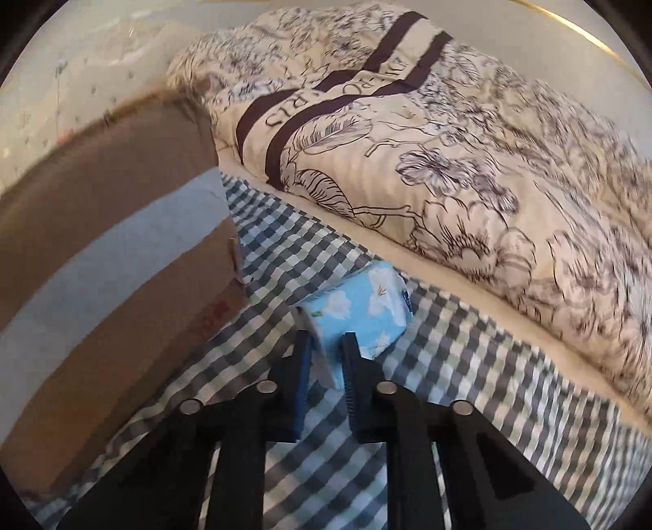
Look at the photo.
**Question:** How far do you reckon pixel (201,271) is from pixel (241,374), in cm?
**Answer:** 7 centimeters

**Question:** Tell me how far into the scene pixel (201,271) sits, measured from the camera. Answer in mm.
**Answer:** 121 millimeters

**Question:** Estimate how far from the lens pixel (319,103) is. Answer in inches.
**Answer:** 12 inches

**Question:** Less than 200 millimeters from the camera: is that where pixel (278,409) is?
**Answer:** yes

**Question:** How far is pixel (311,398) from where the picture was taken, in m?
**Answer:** 0.14 meters

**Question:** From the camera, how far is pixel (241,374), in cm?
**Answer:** 14 centimeters

